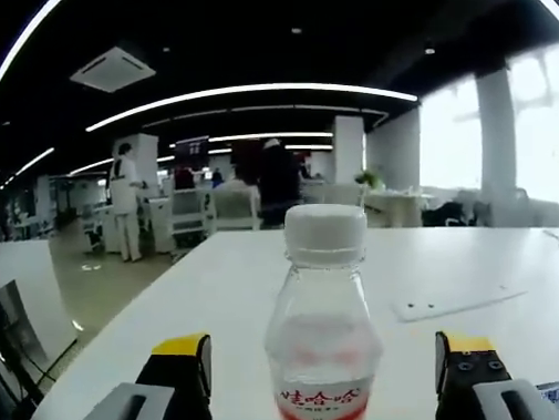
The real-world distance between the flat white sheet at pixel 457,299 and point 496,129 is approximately 305.2 cm.
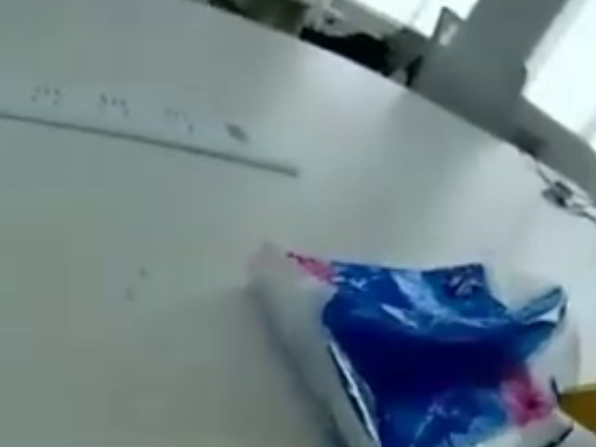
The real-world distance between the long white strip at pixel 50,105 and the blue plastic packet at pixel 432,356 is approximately 22.5 cm.
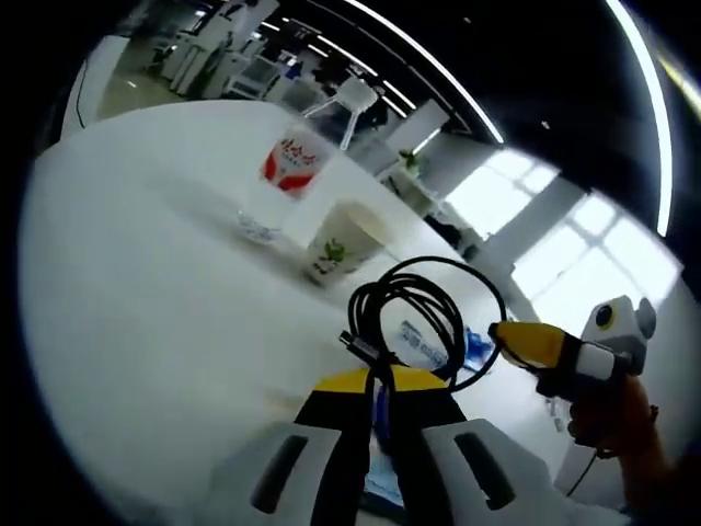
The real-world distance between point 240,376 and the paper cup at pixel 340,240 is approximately 14.3 cm.
